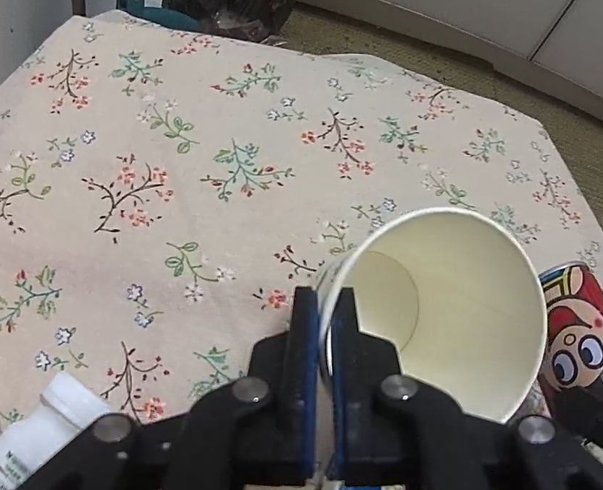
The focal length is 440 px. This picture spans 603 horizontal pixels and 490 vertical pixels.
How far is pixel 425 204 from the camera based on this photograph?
0.30m

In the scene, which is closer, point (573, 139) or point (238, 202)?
point (238, 202)

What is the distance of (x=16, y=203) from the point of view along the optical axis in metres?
0.22

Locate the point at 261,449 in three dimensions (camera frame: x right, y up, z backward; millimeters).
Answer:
(-7, -36, -71)

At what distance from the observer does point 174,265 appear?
0.23 meters

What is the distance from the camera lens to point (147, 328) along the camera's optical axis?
220mm

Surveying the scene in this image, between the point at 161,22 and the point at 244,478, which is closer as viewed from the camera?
the point at 244,478

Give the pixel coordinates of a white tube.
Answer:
(17, 459)

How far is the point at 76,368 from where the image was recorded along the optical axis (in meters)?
0.20

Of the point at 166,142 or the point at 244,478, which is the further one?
the point at 166,142

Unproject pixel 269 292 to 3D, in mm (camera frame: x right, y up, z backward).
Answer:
(-18, -26, -244)

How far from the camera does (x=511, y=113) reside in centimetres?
37.6

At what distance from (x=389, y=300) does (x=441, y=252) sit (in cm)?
3.7

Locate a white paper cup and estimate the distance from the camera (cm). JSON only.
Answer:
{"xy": [449, 306], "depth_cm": 15.5}

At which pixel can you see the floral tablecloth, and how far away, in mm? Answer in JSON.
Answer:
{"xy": [126, 184], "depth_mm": 245}

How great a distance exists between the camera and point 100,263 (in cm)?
22.4

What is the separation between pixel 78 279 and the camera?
0.22 m

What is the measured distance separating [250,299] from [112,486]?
0.18 meters

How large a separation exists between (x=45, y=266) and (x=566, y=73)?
37.45 inches

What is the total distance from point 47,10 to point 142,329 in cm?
49.7
